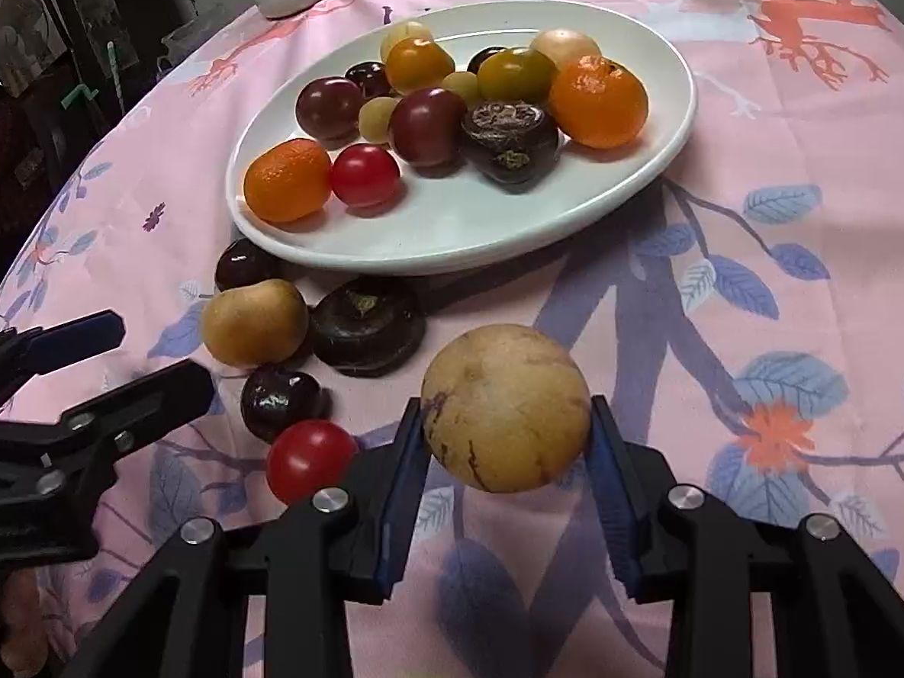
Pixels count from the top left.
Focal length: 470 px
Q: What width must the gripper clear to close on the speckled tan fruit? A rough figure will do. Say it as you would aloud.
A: Thirty-eight millimetres.
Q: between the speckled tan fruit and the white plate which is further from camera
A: The white plate.
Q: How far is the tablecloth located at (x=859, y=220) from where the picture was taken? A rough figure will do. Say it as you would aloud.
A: One hundred sixty-eight millimetres.
